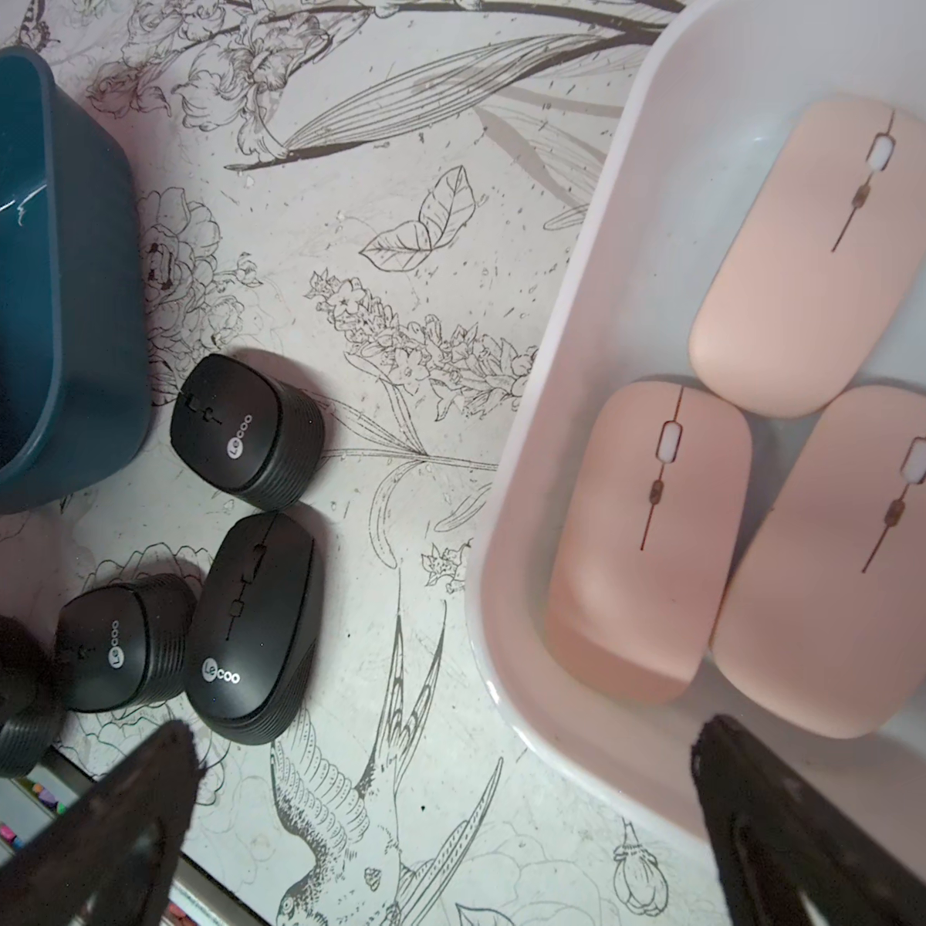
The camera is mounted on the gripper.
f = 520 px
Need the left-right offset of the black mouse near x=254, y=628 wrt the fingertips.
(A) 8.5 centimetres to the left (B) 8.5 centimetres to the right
A
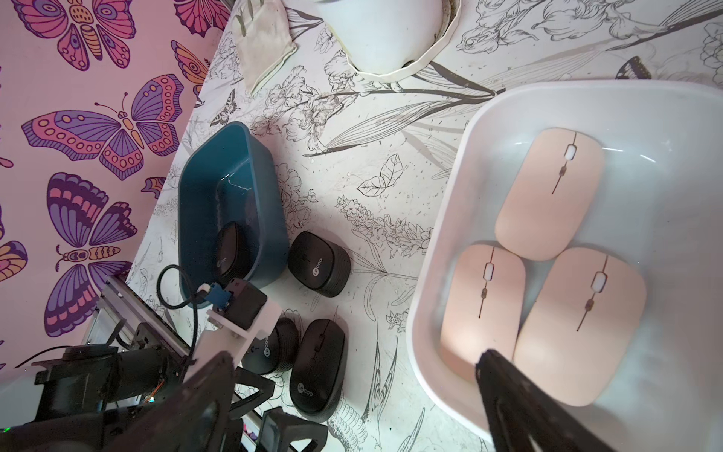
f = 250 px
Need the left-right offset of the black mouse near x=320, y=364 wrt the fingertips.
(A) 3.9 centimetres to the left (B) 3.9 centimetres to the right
A
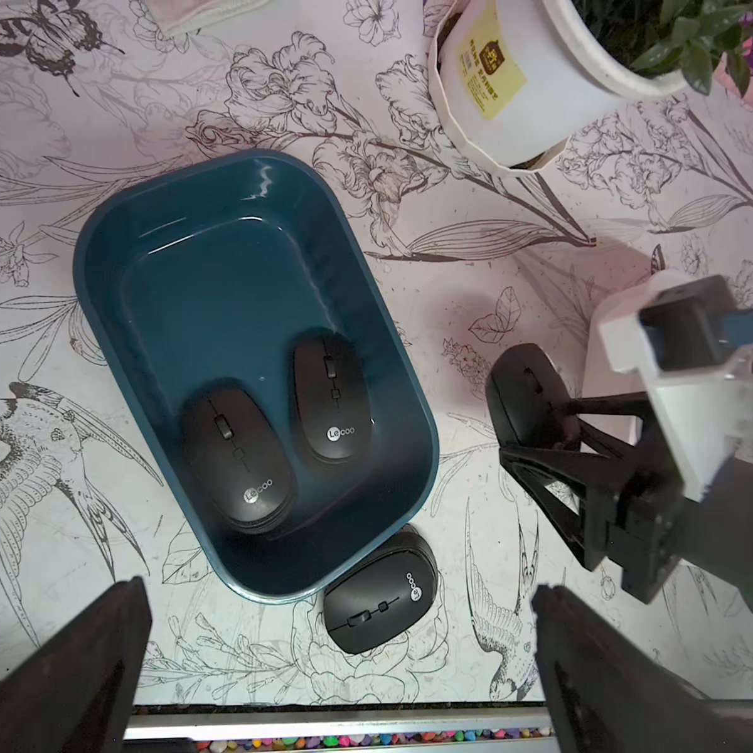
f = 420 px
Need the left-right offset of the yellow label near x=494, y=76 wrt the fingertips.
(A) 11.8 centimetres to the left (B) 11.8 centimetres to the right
B
